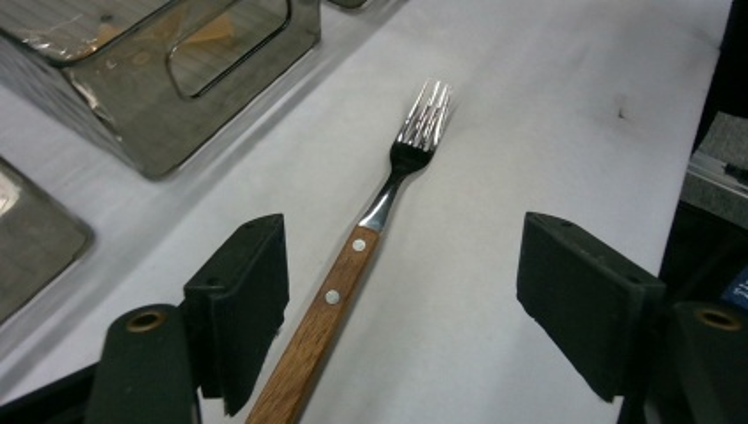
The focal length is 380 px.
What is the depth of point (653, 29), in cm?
29.6
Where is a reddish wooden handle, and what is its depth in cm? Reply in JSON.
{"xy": [290, 386], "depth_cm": 15.0}
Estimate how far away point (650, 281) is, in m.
0.066
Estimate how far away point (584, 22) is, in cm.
29.6
